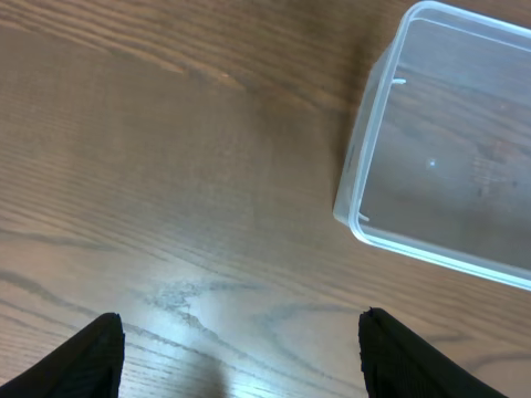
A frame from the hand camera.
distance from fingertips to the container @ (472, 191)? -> 34.9 centimetres
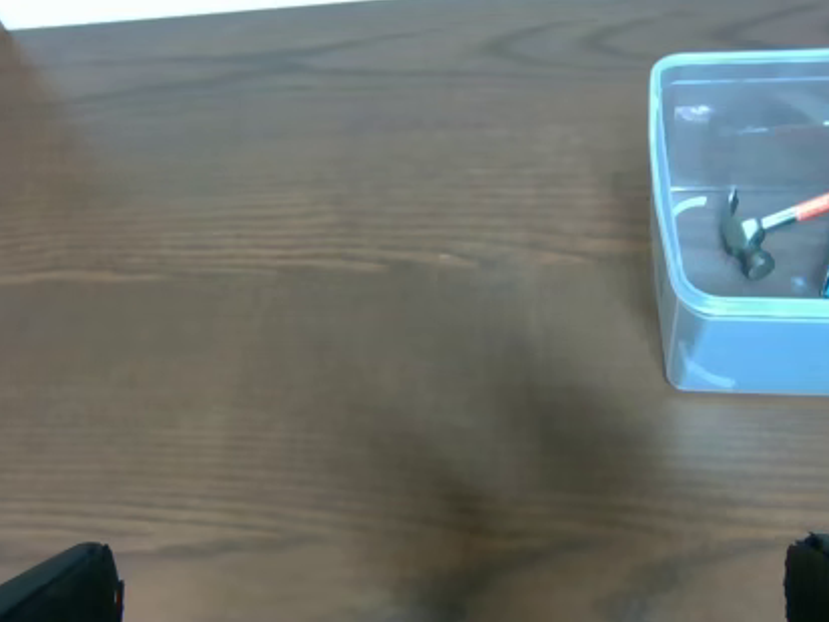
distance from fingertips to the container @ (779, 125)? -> 40.0 centimetres
